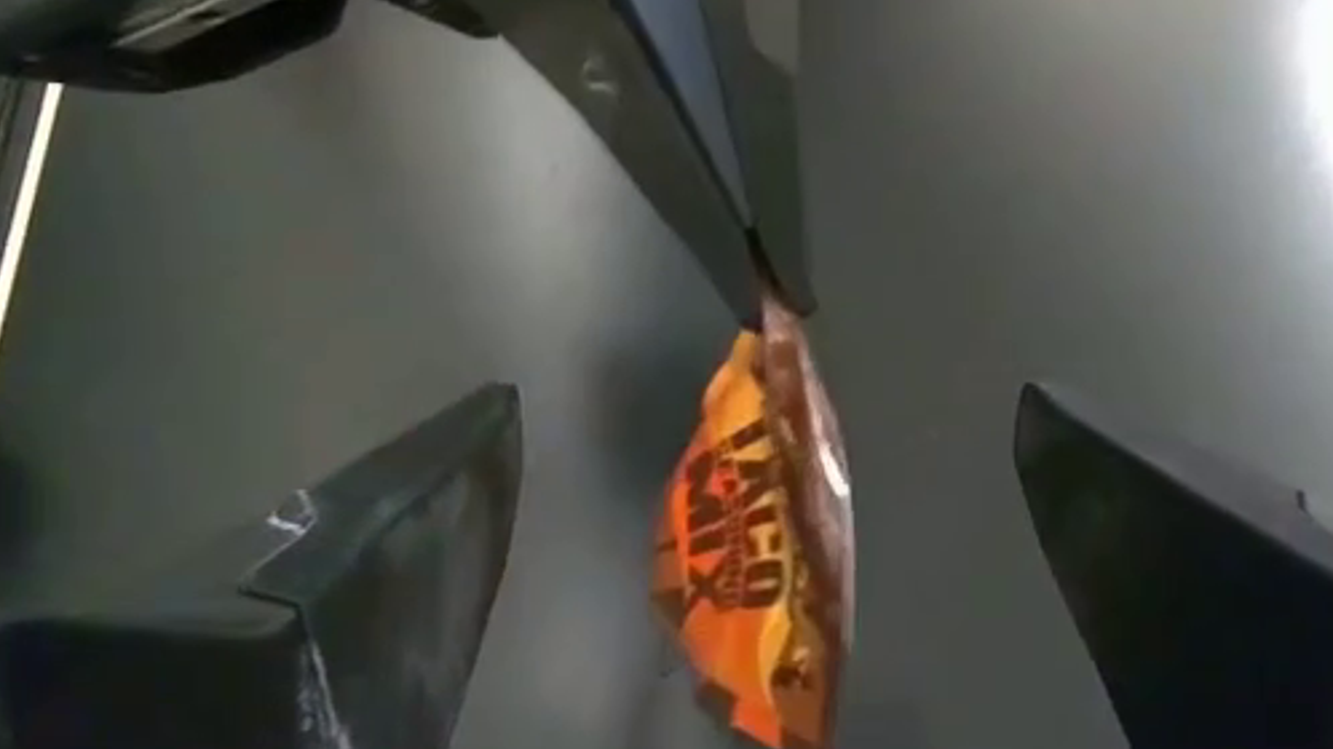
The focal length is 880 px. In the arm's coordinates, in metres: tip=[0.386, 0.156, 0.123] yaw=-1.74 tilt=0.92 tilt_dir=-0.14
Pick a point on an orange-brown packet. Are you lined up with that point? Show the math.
Orange-brown packet: at (756, 530)
Spot straight below the gripper: (786, 493)
Error right in the picture ≈ -0.005 m
Error up in the picture ≈ -0.003 m
Picture right, in the arm's axes = (cos(yaw), sin(yaw)) = (cos(-1.74), sin(-1.74)) = (-0.168, -0.986)
Picture up, in the arm's axes = (-sin(yaw), cos(yaw)) = (0.986, -0.168)
Move = error right × picture right + error up × picture up = -0.005 × (-0.168, -0.986) + (-0.003) × (0.986, -0.168) = (-0.002, 0.005) m
Goal = tip + move = (0.386, 0.156) + (-0.002, 0.005) = (0.384, 0.161) m
Distance to move = √((-0.002)² + 0.005²) = 0.005 m
Lined up (within 0.02 m)? 0.005 < 0.02, so yes
